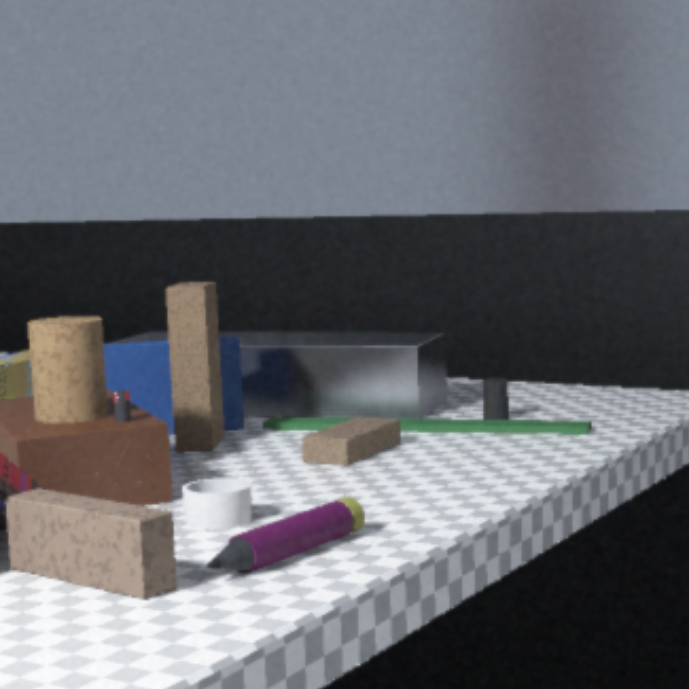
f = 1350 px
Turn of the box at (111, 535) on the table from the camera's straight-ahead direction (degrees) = 52
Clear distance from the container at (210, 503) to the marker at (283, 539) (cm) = 4
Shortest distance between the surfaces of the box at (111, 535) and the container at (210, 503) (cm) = 7
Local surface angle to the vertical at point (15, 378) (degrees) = 0
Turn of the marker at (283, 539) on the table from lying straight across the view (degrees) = 53
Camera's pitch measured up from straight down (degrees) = 83
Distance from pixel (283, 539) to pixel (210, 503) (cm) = 7
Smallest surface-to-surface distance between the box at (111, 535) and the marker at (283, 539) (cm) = 1
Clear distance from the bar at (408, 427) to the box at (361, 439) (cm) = 3
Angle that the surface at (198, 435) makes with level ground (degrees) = 90
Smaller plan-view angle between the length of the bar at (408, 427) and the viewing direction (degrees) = 75
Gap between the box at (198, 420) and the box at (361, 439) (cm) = 6
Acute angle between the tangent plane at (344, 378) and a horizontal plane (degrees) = 90
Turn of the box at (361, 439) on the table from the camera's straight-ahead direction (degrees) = 30
